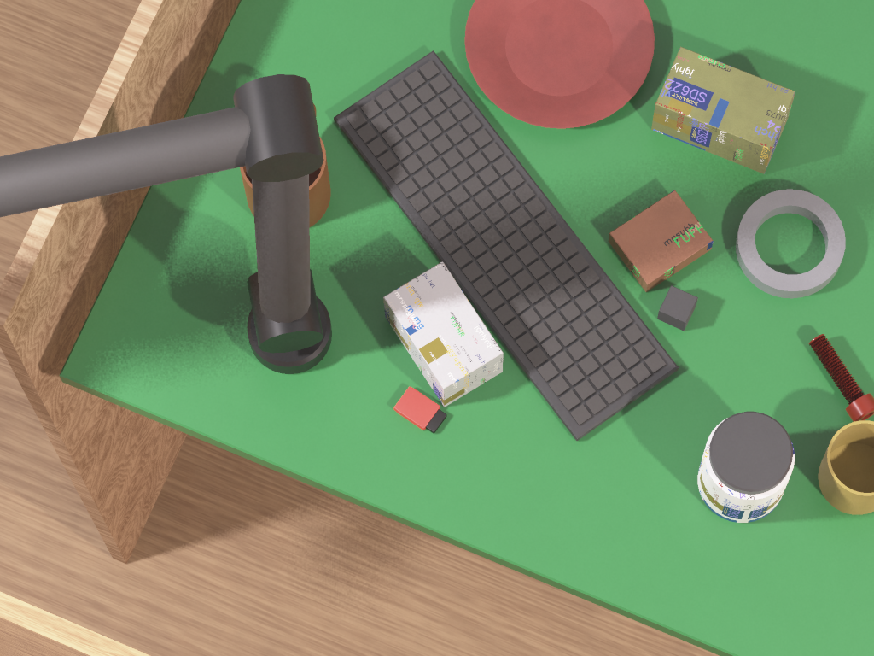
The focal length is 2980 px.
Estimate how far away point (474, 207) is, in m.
3.12
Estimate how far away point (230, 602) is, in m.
3.96
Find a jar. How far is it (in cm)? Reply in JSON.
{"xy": [745, 466], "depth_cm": 292.1}
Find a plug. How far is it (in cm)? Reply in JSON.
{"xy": [420, 410], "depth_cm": 306.1}
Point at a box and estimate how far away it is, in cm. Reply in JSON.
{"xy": [722, 110], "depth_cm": 308.3}
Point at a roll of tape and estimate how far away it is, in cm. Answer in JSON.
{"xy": [806, 209], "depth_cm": 310.7}
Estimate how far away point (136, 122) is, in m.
3.12
